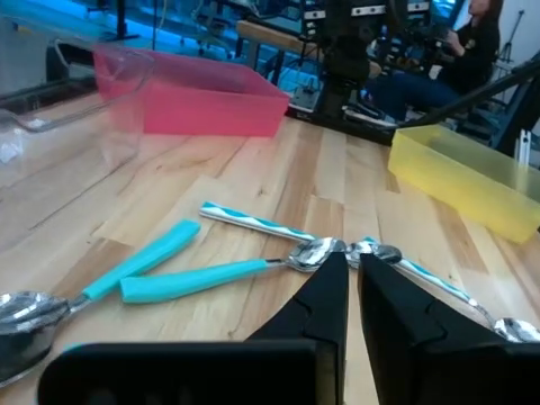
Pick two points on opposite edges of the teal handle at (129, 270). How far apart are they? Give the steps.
Real size ≈ 10.4 cm
Edges: (89, 299), (198, 223)
Size in pixels = √((198 - 89)² + (299 - 223)²) = 133 px
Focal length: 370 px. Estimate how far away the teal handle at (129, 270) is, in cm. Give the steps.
Distance from the camera = focal length · real size / size in pixels = 370 · 10.4 / 133 = 28.9 cm
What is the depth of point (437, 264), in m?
0.400
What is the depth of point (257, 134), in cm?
57.1
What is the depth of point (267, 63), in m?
2.740
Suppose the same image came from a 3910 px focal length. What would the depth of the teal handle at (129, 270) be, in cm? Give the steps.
Distance from the camera = focal length · real size / size in pixels = 3910 · 10.4 / 133 = 305.7 cm
